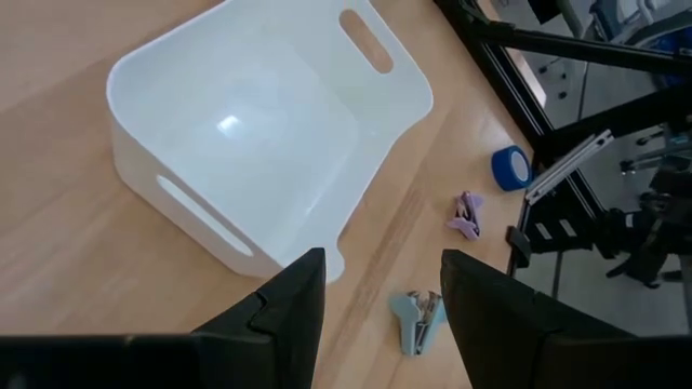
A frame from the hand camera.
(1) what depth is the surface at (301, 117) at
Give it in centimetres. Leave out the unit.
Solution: 29.2
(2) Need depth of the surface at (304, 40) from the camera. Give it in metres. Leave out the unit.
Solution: 0.289
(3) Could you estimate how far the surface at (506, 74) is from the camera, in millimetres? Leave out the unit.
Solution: 541
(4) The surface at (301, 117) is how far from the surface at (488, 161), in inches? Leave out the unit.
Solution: 11.6
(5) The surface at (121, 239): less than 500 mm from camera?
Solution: Yes.
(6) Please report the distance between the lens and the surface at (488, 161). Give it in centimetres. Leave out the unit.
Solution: 47.7
